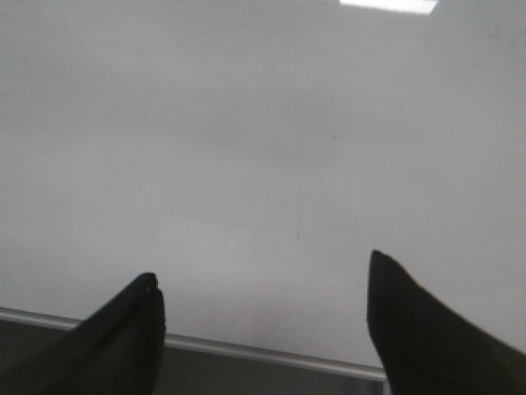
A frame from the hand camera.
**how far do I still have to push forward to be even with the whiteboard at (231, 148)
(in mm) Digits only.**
228

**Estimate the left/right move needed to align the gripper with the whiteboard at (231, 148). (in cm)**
left 2.6

